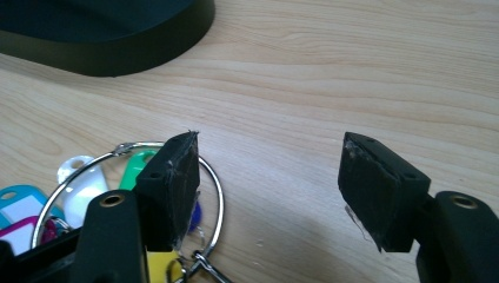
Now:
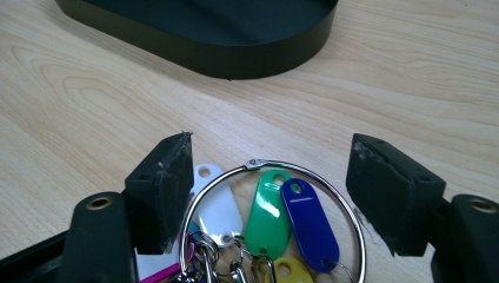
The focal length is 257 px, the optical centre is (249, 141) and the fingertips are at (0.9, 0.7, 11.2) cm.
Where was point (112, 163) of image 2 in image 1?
out of view
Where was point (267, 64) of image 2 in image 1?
[149, 55]
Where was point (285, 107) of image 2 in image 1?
[165, 93]
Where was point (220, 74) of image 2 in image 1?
[105, 73]
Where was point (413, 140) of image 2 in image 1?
[280, 103]
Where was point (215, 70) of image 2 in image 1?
[100, 69]
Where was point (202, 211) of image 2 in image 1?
[69, 198]
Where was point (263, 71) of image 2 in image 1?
[146, 63]
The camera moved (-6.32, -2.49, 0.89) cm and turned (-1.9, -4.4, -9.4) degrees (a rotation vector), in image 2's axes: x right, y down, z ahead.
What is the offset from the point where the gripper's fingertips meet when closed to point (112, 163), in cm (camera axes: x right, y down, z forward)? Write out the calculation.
In image 1: out of view, so can't triangulate
Depth ≈ 15.7 cm
Right of the camera = (x − centre x) × depth / focal length = (112 − 249) × 15.7 / 257 = -8.4 cm
Down from the camera = (y − centre y) × depth / focal length = (163 − 141) × 15.7 / 257 = 1.3 cm
From the fingertips = (right, down, depth) − fingertips = (-8.4, 1.3, 15.7) − (0.9, 0.7, 11.2) = (-9.3, 0.6, 4.5) cm
Would the fingertips close on that exact spot? no
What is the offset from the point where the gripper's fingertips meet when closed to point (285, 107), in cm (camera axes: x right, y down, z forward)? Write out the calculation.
In image 1: (165, 93)
Lens distortion: small
Corrected for the turn = (165, 93) rotated by (1.9, 4.4, 9.4) degrees = (195, 74)
Disparity in x = 195 − 285 = -90 px
Pixels from centre = 195 − 249 = -54 px
Depth = (focal length × move right − pixels from centre × move ahead) / disparity = (257 × (-6.32) − (-54) × 0.89) / (-90) = (-1624.24 − (-48.06)) / (-90) = -1576.18 / (-90) = 17.5 cm
Right of the camera = (x − centre x) × depth / focal length = (285 − 249) × 17.5 / 257 = 2.5 cm
Down from the camera = (y − centre y) × depth / focal length = (107 − 141) × 17.5 / 257 = -2.3 cm
From the fingertips = (right, down, depth) − fingertips = (2.5, -2.3, 17.5) − (0.9, 0.7, 11.2) = (1.6, -3.0, 6.3) cm
Would the fingertips close on that exact spot? no
